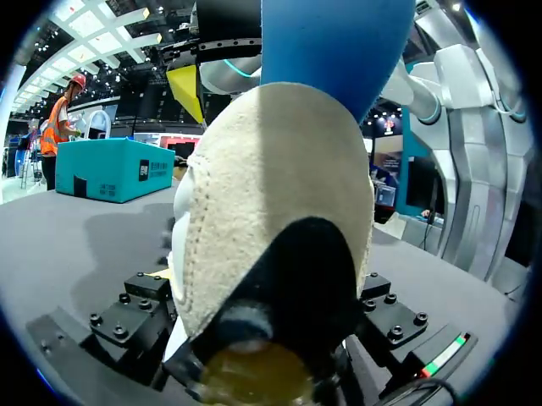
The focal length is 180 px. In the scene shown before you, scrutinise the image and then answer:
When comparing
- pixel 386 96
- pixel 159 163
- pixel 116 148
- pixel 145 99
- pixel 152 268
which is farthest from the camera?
pixel 145 99

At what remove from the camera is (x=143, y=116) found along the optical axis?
4.188 m

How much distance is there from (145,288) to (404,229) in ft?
4.349

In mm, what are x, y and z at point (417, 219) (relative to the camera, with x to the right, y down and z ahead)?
(948, 106, 817)

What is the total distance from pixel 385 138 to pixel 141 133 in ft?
23.594

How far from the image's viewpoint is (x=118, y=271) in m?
0.107

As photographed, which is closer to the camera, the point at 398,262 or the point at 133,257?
the point at 133,257

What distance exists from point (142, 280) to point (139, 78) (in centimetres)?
693.0

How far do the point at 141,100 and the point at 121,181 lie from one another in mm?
6187

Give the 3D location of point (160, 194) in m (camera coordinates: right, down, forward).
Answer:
(-0.307, -0.025, 0.462)

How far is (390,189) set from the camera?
3703 millimetres

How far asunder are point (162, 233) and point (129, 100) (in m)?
6.637

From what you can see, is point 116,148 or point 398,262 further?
point 116,148

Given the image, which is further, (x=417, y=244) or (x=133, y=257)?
(x=417, y=244)

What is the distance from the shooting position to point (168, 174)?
578 millimetres

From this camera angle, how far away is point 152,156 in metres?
0.417

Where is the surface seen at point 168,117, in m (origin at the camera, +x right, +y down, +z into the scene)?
(-2.922, -2.597, 4.425)

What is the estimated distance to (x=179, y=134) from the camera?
462.9 centimetres

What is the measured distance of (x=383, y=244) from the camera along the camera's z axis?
0.279 metres

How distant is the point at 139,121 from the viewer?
13.739ft

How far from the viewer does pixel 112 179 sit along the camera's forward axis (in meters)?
0.279

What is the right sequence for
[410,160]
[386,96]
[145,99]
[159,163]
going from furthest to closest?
[145,99]
[410,160]
[159,163]
[386,96]

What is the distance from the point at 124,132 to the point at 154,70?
2.268 metres
